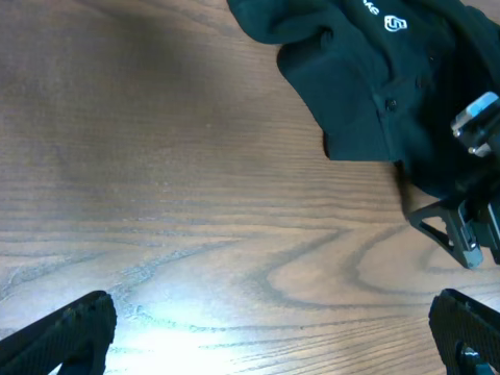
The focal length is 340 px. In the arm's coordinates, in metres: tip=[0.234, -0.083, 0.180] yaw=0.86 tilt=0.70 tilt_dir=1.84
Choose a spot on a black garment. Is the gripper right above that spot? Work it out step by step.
Black garment: pixel (386, 83)
Where the gripper would land: (172, 253)
Gap right in the picture ≈ 0.187 m
Gap up in the picture ≈ 0.158 m
Picture right, in the arm's axes = (cos(yaw), sin(yaw)) = (cos(0.86), sin(0.86)) = (0.652, 0.758)
Picture up, in the arm's axes = (-sin(yaw), cos(yaw)) = (-0.758, 0.652)
Move = gap right × picture right + gap up × picture up = 0.187 × (0.652, 0.758) + 0.158 × (-0.758, 0.652) = (0.002, 0.245) m
New position = tip + move = (0.234, -0.083) + (0.002, 0.245) = (0.236, 0.162) m
Length of the move = √(0.002² + 0.245²) = 0.245 m
Lined up (within 0.02 m)? 0.245 ≥ 0.02, so no
